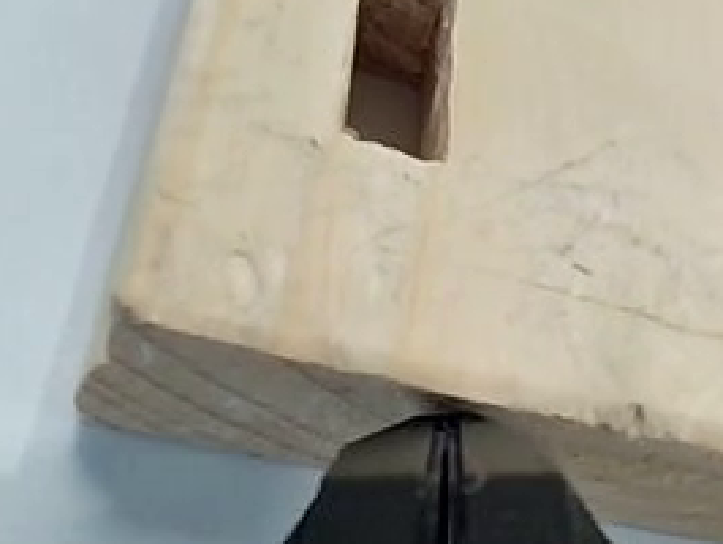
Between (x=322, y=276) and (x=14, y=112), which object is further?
(x=14, y=112)

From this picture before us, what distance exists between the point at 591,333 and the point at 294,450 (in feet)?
0.126

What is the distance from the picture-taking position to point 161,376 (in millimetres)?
91

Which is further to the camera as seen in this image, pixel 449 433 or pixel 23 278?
pixel 23 278

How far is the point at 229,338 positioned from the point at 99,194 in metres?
0.043

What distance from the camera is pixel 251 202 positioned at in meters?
0.089

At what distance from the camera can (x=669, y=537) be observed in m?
0.113

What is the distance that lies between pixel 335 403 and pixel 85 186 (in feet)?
0.170

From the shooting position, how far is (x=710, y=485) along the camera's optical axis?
0.095 meters

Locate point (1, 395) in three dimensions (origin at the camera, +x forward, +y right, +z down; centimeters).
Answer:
(10.0, -4.2, 1.5)

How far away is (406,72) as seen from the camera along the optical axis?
0.419 ft

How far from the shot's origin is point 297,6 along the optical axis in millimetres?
106

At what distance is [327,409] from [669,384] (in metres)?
0.039

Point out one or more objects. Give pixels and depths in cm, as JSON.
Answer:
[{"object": "seat board", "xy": [615, 80], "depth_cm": 11.7}]

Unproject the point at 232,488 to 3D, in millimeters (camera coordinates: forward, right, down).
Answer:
(101, -16, 27)

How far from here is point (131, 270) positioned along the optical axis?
8.5 cm

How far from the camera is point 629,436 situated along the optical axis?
3.43 inches
